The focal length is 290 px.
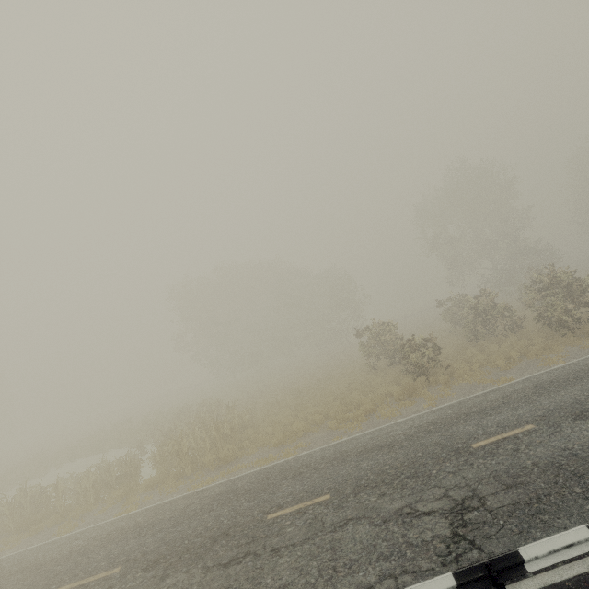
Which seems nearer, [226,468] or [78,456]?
[226,468]

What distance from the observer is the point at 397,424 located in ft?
36.7

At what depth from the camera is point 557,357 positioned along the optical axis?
42.5 ft

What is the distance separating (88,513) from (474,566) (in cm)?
1590

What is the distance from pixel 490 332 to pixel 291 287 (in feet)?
94.1

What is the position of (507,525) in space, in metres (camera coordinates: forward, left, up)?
(5.36, -3.88, -4.20)

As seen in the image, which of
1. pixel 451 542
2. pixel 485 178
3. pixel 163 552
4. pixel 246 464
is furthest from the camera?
pixel 485 178

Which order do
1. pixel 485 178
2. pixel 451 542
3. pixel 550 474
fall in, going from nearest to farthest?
1. pixel 451 542
2. pixel 550 474
3. pixel 485 178

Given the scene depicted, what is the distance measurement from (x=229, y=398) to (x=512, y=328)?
25.1 meters

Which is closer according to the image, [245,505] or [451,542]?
[451,542]

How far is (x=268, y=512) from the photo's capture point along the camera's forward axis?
26.6 ft

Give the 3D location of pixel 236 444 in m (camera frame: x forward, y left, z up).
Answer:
(15.27, 2.98, -7.75)

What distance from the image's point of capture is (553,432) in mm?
7465

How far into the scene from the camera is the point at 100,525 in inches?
433

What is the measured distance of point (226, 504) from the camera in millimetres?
9281

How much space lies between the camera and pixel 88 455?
27922 mm

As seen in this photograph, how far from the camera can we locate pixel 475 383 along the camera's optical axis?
13219 millimetres

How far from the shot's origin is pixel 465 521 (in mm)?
5723

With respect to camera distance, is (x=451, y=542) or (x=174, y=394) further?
(x=174, y=394)

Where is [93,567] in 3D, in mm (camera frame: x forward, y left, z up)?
(8266, 5644, -7659)
